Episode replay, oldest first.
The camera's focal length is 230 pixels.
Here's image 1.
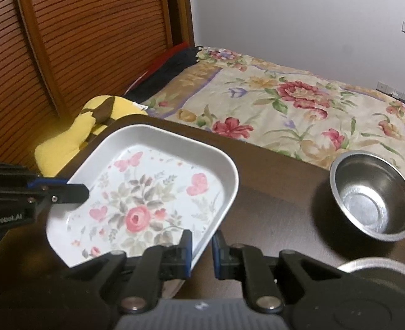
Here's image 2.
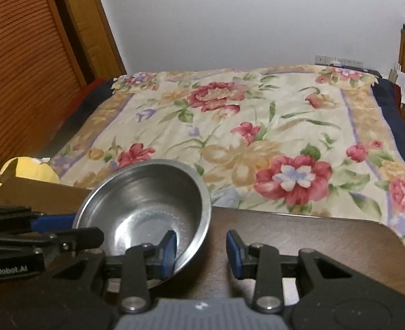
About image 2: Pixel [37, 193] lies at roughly 0.309m from the camera.
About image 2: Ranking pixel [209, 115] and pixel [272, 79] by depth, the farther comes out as pixel [272, 79].
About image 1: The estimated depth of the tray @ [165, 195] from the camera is 0.184m.
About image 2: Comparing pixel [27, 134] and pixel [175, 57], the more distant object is pixel [175, 57].
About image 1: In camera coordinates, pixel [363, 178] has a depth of 0.251m.
